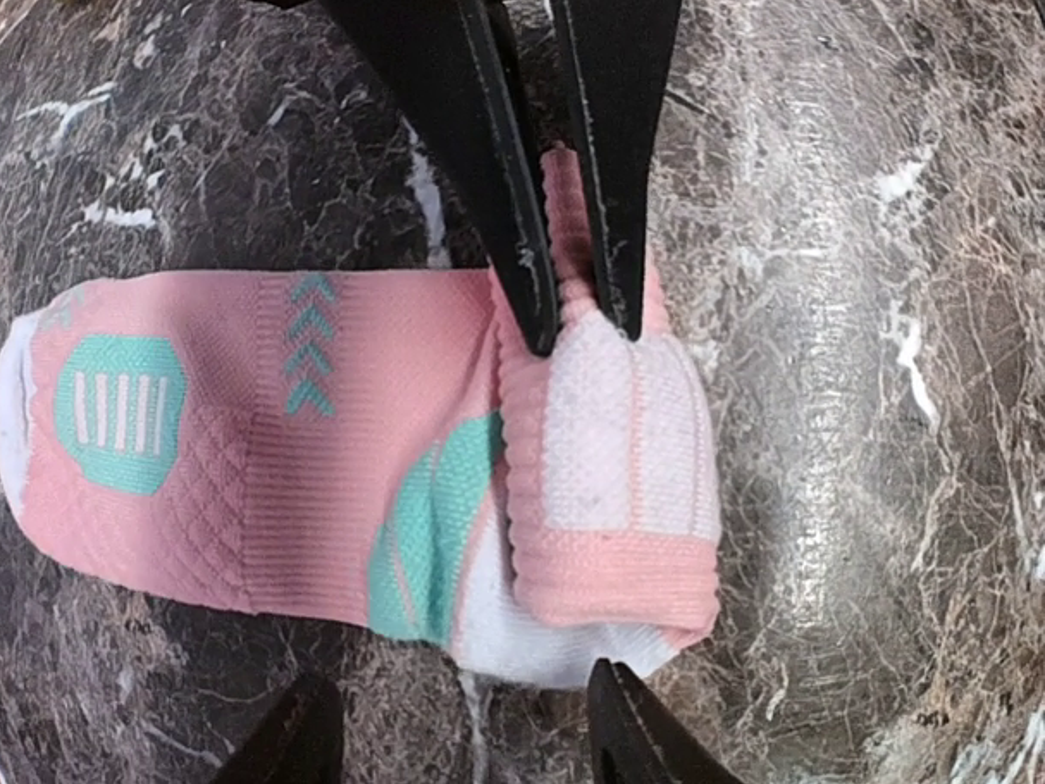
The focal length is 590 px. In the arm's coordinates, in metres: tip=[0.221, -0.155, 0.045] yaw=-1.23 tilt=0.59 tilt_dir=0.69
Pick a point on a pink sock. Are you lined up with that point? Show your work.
Pink sock: pixel (250, 441)
Where the gripper would land: (513, 656)
Gap right in the image ~ -0.069 m
Gap up in the image ~ 0.045 m
Image right, in the arm's axes = (cos(yaw), sin(yaw)) = (cos(-1.23), sin(-1.23)) = (0.334, -0.942)
Image up, in the arm's axes = (-sin(yaw), cos(yaw)) = (0.942, 0.334)
Move = gap right * image right + gap up * image up = -0.069 * (0.334, -0.942) + 0.045 * (0.942, 0.334) = (0.019, 0.080) m
New position = tip + move = (0.221, -0.155) + (0.019, 0.080) = (0.240, -0.075) m
Distance to move = sqrt(0.019**2 + 0.080**2) = 0.082 m
Lined up (within 0.02 m)? 0.082 >= 0.02, so no
